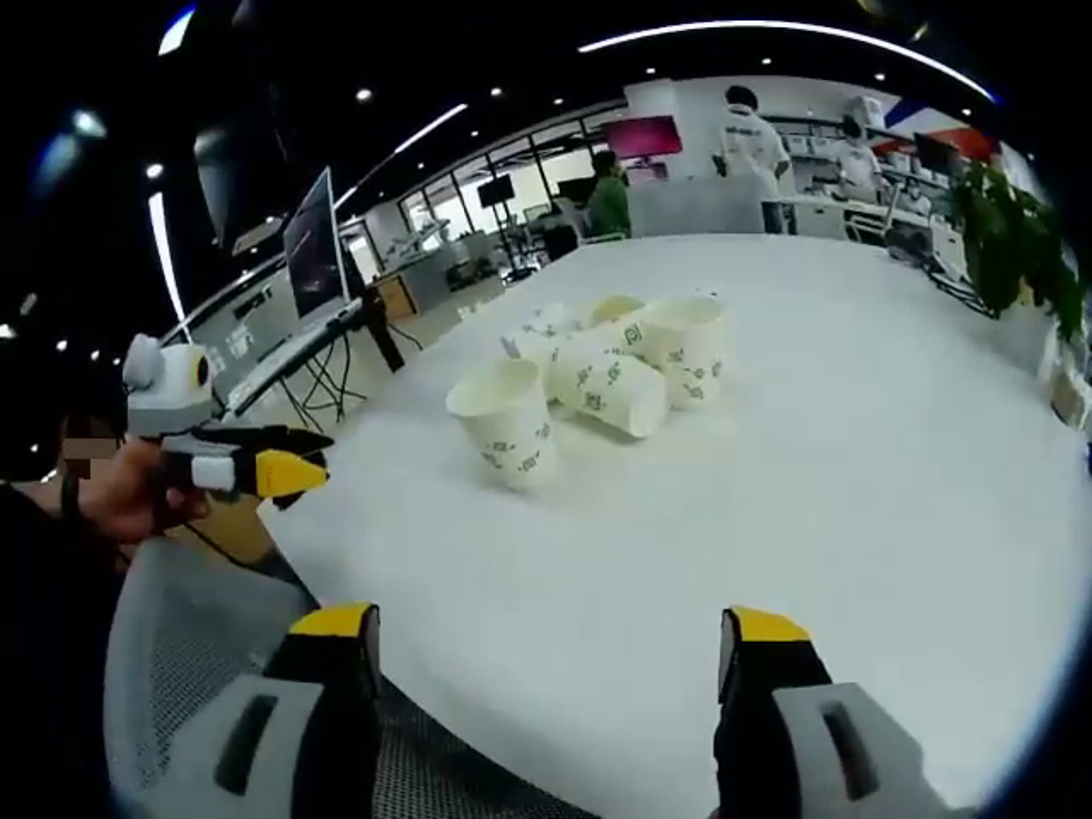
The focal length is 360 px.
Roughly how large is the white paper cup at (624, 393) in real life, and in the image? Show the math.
Actual size ≈ 10.1 cm
Opposite edges: (555, 361), (665, 412)
Size in the image = √((665 - 555)² + (412 - 361)²) = 121 px
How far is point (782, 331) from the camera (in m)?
0.354
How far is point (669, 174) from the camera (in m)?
2.169
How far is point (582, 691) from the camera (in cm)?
14.9
